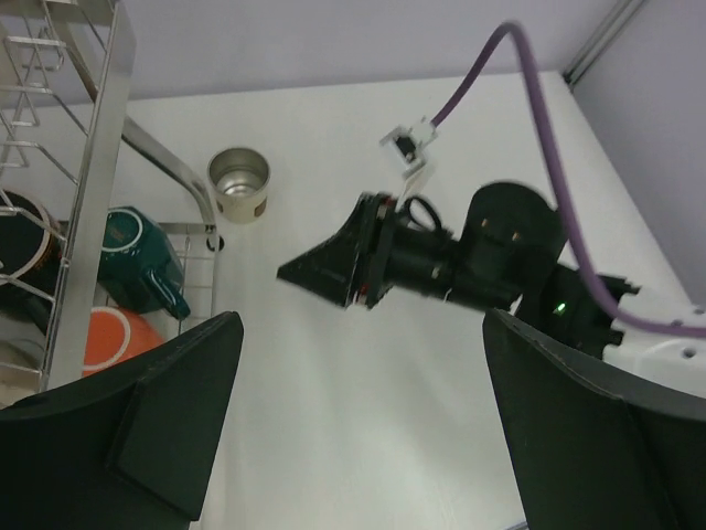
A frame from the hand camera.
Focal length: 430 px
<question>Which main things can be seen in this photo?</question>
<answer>Dish rack, mugs, metal cup, robot arm, purple cable, white table, black gripper fingers</answer>
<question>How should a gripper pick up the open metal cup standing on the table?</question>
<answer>Grip it gently by its sides, keeping it upright</answer>
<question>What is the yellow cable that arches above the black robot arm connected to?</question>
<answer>The cable arching above the arm is purple, not yellow, and it runs to a small white connector or device.</answer>
<question>How much jaw opening does the steel cup at x=239, y=184 require, in metres? Reply in plain English.</question>
<answer>Approximately 0.072 m.</answer>
<question>Estimate the actual length of the steel cup at x=239, y=184. Give it in metres. Reply in plain English.</question>
<answer>0.103 m end to end.</answer>
